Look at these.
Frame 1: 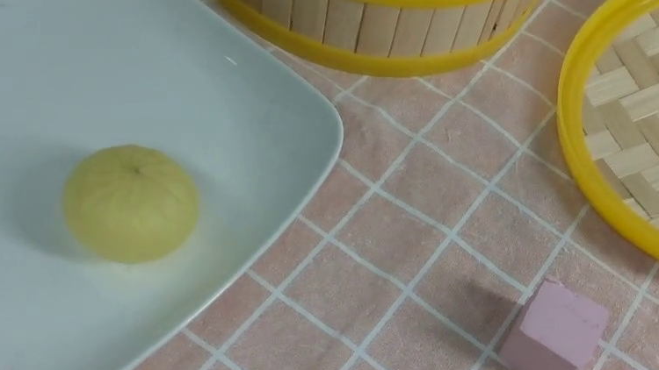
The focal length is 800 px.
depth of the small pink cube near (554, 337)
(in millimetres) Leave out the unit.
343
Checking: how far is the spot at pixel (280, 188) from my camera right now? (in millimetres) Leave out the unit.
403
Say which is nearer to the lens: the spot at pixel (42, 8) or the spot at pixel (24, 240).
spot at pixel (24, 240)
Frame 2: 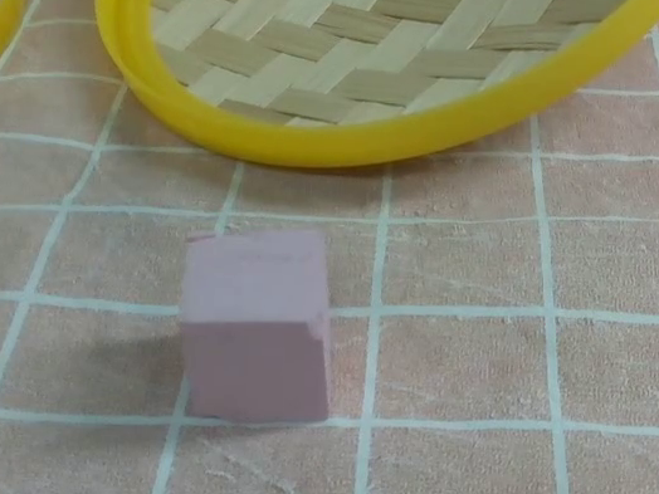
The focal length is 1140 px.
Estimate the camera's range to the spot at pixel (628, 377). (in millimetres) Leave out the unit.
291
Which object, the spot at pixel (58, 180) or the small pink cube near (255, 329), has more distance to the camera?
spot at pixel (58, 180)
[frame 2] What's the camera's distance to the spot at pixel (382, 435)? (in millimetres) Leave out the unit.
282
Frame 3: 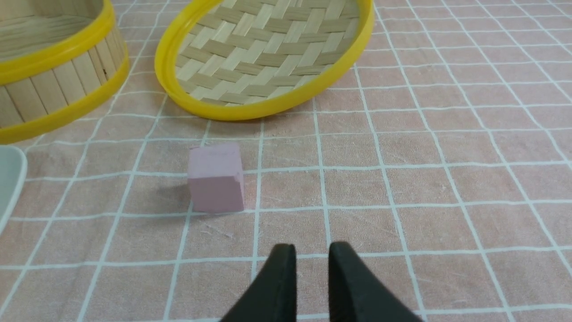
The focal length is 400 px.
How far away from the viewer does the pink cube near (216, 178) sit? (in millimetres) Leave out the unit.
265
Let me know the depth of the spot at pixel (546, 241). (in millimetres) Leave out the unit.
259
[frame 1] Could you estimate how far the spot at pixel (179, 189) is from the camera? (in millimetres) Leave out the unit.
360
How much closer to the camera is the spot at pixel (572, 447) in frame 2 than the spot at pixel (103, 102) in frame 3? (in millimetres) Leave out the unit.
121
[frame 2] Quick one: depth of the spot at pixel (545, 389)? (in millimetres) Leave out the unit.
290
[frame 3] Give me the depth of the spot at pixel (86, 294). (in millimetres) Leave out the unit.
243
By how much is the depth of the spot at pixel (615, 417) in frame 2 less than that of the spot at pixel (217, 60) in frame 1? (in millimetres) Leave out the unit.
167
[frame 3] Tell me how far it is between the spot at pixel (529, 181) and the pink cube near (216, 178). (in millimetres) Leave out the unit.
226
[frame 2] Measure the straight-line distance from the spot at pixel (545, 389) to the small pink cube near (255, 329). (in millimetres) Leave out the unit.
78
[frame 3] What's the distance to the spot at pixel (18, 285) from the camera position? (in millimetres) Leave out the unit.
250
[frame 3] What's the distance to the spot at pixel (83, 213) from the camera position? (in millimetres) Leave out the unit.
291
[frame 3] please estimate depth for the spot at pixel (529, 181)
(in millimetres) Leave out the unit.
299
